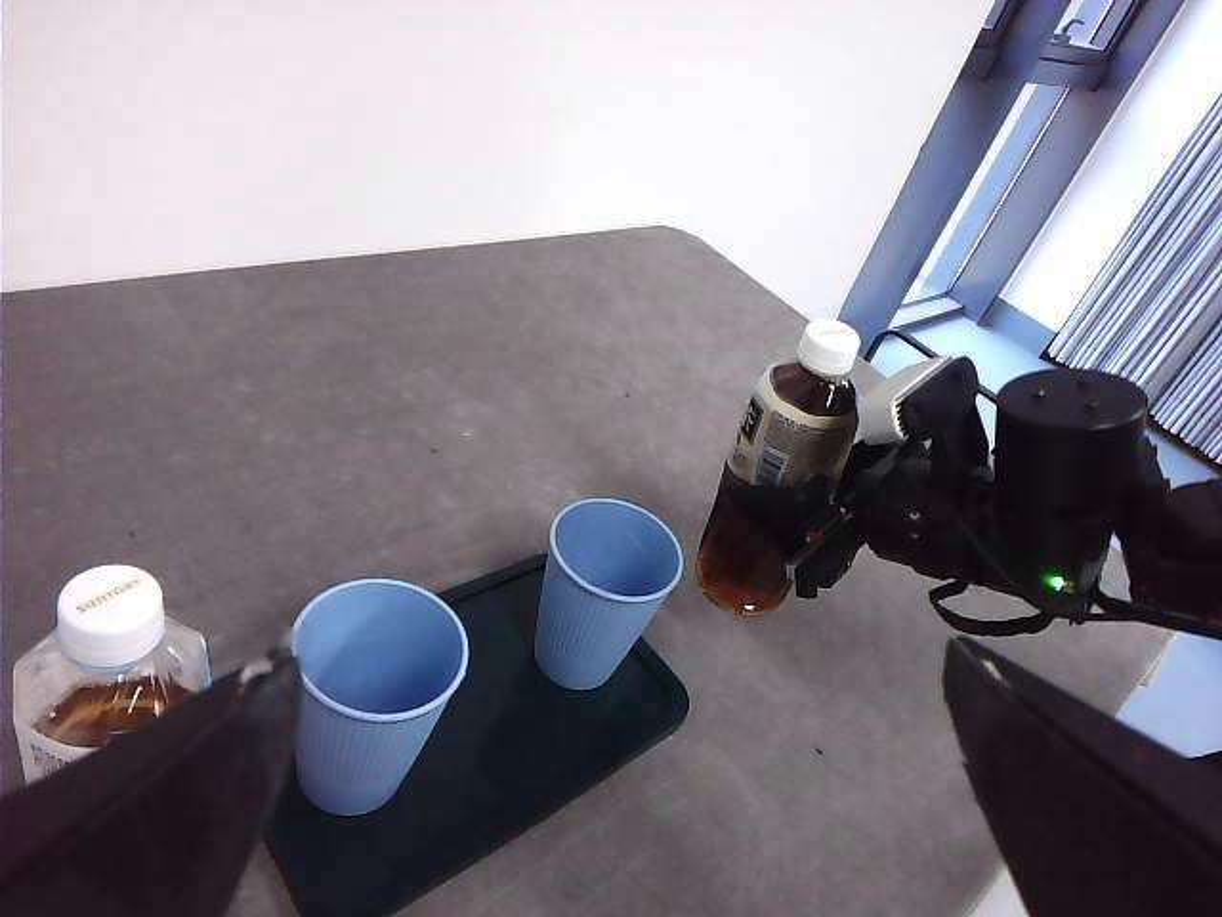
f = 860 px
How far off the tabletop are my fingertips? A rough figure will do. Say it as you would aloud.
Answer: thirty-seven centimetres
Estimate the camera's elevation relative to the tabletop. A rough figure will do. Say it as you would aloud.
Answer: forty-seven centimetres
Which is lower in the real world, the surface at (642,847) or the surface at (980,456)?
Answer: the surface at (642,847)
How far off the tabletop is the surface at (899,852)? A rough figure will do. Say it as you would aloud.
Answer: zero centimetres
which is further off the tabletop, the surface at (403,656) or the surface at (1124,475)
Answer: the surface at (1124,475)
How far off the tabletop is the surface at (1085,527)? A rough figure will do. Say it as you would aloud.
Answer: twenty-six centimetres
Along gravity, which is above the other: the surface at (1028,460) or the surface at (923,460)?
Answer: the surface at (1028,460)
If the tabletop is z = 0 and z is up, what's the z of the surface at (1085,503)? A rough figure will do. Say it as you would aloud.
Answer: twenty-seven centimetres
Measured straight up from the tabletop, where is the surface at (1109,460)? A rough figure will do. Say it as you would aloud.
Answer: thirty centimetres
